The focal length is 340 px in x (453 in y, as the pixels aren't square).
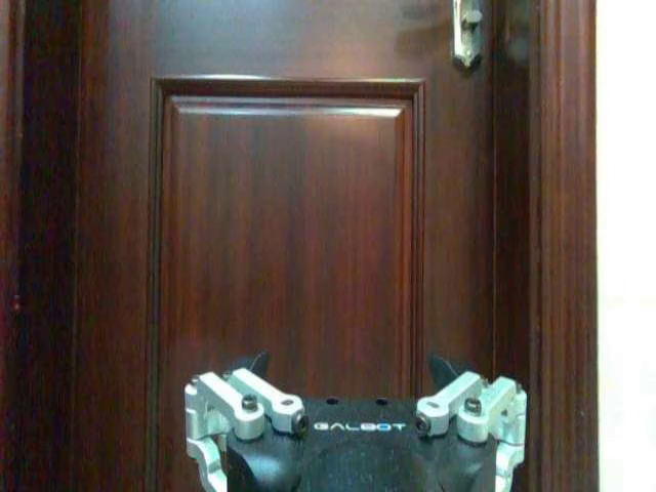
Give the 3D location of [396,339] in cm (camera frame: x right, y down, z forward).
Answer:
(10.3, 11.6, 55.4)

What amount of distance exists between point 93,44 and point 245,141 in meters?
0.28

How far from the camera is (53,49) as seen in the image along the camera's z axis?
0.50 meters

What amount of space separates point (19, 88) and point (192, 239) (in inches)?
10.31

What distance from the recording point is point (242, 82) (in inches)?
22.09

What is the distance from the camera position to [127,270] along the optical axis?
551mm

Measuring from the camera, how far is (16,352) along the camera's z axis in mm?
449

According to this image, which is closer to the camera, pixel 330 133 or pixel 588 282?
pixel 588 282

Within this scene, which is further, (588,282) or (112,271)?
(112,271)

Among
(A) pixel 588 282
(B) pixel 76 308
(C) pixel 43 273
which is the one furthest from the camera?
(B) pixel 76 308

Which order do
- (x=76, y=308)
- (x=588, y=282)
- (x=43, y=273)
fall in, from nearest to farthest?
(x=588, y=282), (x=43, y=273), (x=76, y=308)

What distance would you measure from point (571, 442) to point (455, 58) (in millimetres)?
457

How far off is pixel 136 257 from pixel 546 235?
62.2 cm

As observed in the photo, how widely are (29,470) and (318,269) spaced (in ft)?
1.54

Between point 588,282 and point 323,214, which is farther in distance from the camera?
point 323,214

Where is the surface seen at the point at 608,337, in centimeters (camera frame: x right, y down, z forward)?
(37.1, 9.4, 45.0)

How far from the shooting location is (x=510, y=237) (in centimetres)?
50.4

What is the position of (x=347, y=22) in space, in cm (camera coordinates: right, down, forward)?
(2.3, -28.4, 56.5)

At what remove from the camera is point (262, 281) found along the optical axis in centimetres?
55.6

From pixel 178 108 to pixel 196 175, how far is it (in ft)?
0.30

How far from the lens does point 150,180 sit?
0.56 metres

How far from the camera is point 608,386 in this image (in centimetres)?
44.8

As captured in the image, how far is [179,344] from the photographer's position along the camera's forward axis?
0.55 m
